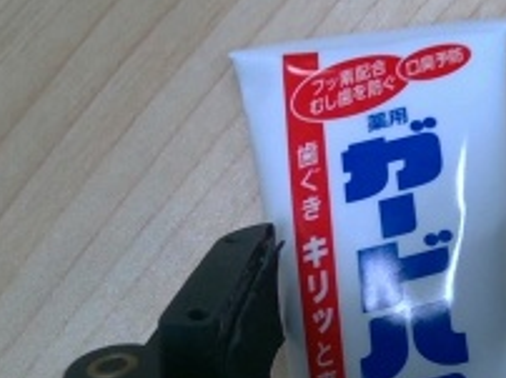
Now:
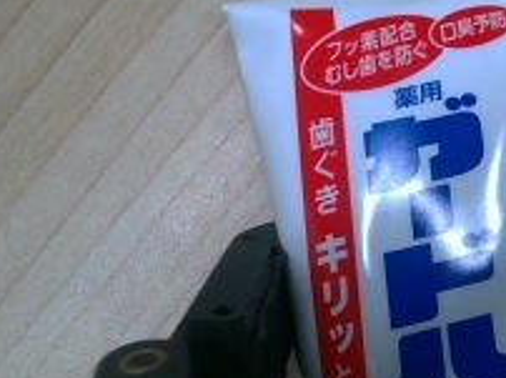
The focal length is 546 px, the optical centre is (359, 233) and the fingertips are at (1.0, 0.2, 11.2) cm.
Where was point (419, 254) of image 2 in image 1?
[388, 251]
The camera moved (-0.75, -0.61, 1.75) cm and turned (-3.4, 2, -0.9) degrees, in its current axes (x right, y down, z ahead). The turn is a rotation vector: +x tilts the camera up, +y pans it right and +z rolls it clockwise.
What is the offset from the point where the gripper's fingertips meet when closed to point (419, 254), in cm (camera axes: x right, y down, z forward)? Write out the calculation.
In image 1: (388, 251)
Lens distortion: small
Without the rotation = (388, 251) rotated by (3.4, -2, 0.9) degrees = (369, 219)
Disparity in x = 369 − 419 = -50 px
Pixels from centre = 369 − 359 = 10 px
Depth = (focal length × move right − pixels from centre × move ahead) ÷ disparity = (546 × (-0.75) − 10 × 1.75) ÷ (-50) = (-409.5 − 17.5) ÷ (-50) = -427 ÷ (-50) = 8.5 cm
Right of the camera = (x − centre x) × depth ÷ focal length = (419 − 359) × 8.5 ÷ 546 = 0.9 cm
Down from the camera = (y − centre y) × depth ÷ focal length = (254 − 233) × 8.5 ÷ 546 = 0.3 cm
From the fingertips = (right, down, depth) − fingertips = (0.9, 0.3, 8.5) − (1.0, 0.2, 11.2) = (-0.1, 0.1, -2.7) cm
Between the fingers? maybe
